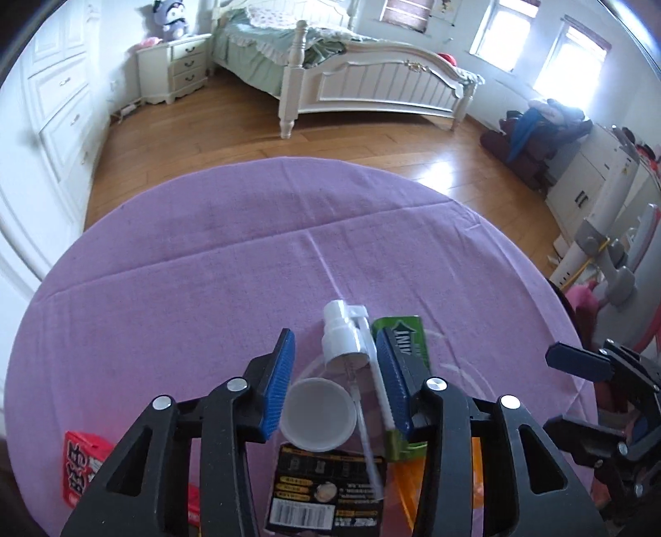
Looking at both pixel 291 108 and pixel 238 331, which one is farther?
pixel 291 108

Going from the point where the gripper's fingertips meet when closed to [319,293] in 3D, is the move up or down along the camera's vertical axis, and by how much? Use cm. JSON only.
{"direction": "up", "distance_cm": 2.4}

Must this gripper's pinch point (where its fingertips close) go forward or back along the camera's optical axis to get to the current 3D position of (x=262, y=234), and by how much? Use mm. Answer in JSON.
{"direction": "forward", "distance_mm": 42}

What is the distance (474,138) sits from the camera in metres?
2.161

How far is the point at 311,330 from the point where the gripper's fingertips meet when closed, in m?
0.020

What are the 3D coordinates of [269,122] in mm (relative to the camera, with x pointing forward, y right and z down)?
(1395, -398, -983)

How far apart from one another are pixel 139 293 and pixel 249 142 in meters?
1.371

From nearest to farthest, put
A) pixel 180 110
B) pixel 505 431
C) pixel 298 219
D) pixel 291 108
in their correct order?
pixel 505 431 < pixel 298 219 < pixel 291 108 < pixel 180 110

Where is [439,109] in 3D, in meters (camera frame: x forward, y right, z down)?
(1.787, 0.968, -1.491)

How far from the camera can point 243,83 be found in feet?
6.062

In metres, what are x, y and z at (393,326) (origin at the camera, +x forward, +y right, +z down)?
(0.137, 0.034, 0.028)

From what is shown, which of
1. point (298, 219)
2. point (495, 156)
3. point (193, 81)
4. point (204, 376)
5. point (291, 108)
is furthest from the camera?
point (495, 156)

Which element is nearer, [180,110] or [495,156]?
[180,110]

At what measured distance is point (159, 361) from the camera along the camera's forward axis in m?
0.114

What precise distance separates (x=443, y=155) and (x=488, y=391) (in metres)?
1.911

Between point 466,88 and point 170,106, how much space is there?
2.644 meters

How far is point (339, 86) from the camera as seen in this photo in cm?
119.1

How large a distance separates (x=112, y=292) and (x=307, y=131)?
1.553 meters

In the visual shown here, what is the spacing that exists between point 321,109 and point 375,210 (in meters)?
1.429

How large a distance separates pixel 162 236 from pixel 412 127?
220.6 cm

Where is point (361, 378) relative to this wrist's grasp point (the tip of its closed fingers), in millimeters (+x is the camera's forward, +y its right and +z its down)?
(2, 17, 21)

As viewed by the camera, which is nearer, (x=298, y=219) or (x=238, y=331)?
(x=238, y=331)

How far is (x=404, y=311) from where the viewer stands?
0.542 feet

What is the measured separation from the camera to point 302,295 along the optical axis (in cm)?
15.6

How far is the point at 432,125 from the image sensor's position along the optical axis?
6.603 ft

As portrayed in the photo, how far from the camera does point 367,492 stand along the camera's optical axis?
94mm

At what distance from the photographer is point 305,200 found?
0.196m
